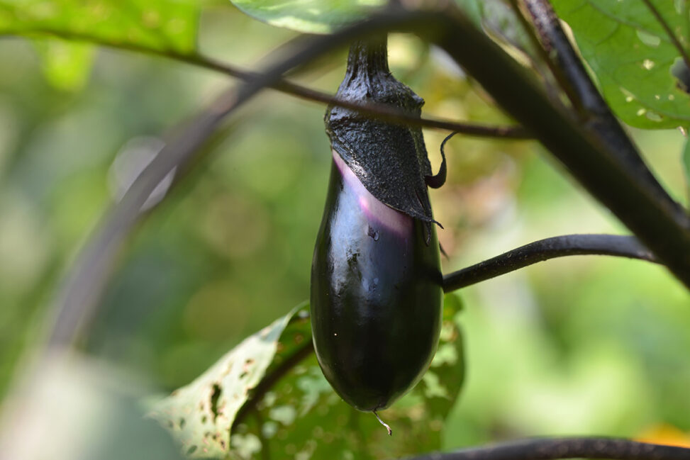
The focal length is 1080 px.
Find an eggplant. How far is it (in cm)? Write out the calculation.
Position in the image: (376, 248)
Edges: (376, 44), (376, 410)
Span in the image = 410 - 44 = 366 px
Physical span ≈ 12.5 cm
Distance from the camera = focal length * physical span / span in the image = 1080 * 12.5 / 366 = 36.9 cm
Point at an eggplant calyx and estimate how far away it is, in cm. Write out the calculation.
Position in the image: (381, 139)
Edges: (353, 43), (427, 233)
Span in the image = sqrt((427 - 353)^2 + (233 - 43)^2) = 204 px
Physical span ≈ 7.1 cm
Distance from the camera = focal length * physical span / span in the image = 1080 * 7.1 / 204 = 37.6 cm
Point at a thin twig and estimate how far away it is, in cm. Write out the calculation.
Position in the image: (547, 254)
Edges: (443, 277), (637, 241)
Span in the image = sqrt((637 - 443)^2 + (277 - 241)^2) = 197 px
Physical span ≈ 6.6 cm
Distance from the camera = focal length * physical span / span in the image = 1080 * 6.6 / 197 = 36.2 cm
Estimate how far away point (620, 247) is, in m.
0.361
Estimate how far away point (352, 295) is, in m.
0.364
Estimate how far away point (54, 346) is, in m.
0.243
